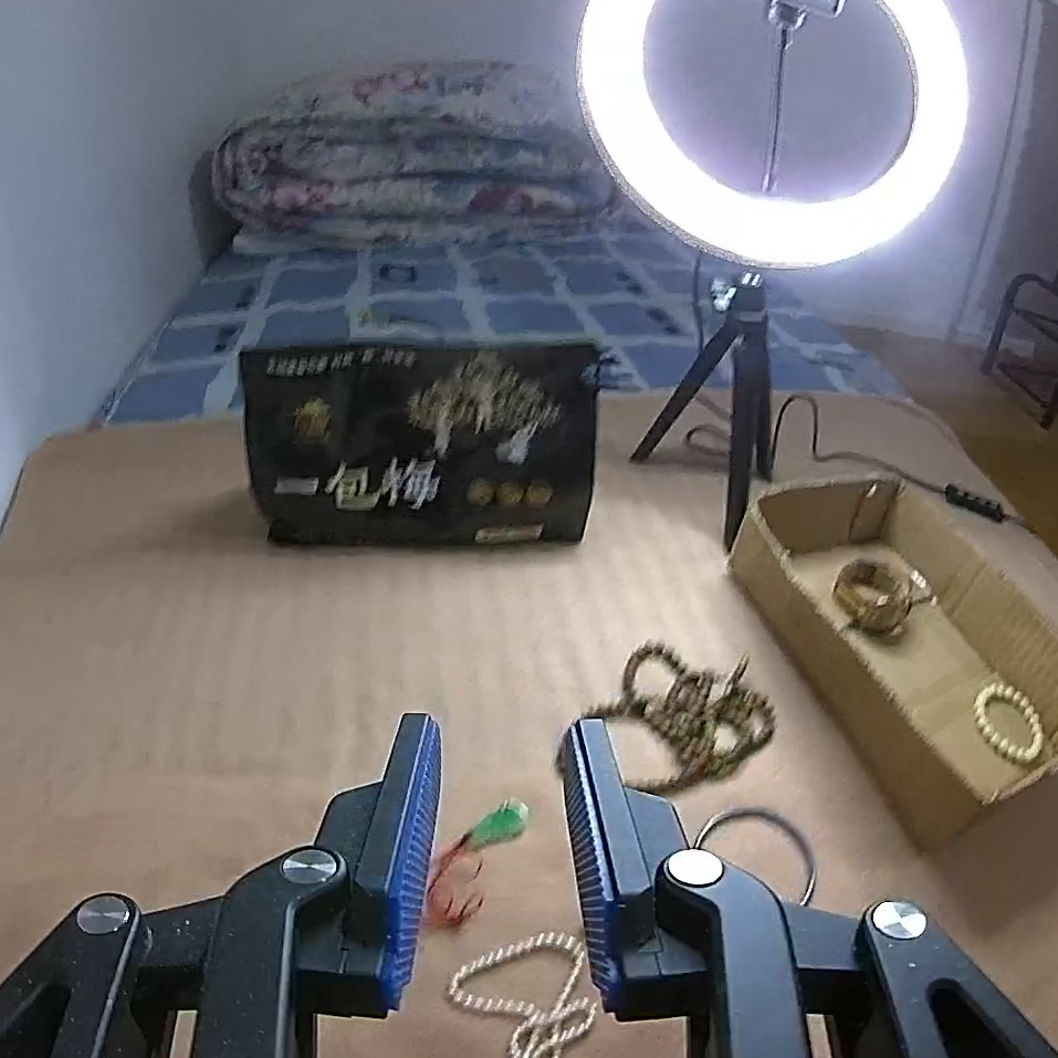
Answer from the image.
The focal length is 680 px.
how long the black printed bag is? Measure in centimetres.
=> roughly 23.7 cm
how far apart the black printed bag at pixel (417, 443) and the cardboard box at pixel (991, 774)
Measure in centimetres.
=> roughly 44.0 cm
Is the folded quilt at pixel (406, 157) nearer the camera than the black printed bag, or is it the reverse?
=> the black printed bag
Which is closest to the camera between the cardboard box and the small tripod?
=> the cardboard box
